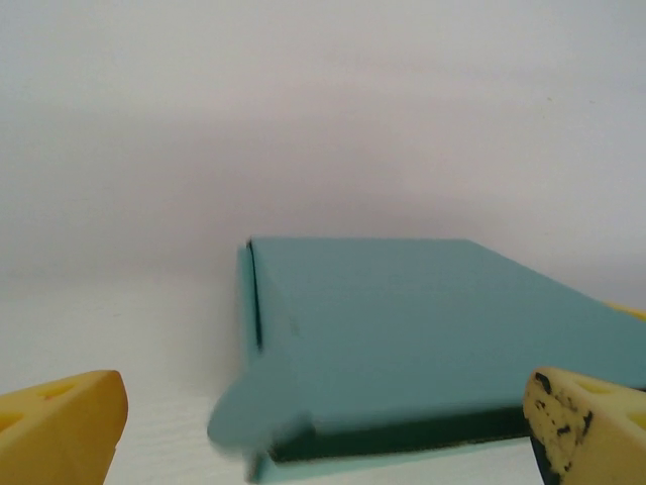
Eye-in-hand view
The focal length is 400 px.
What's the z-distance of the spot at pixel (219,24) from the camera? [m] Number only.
0.278

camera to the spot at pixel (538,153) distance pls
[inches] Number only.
13.2

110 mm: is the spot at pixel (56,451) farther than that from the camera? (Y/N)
N

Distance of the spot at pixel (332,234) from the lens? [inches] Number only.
10.2

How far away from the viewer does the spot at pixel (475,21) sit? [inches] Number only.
14.1

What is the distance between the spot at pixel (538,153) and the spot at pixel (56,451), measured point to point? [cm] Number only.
37.1

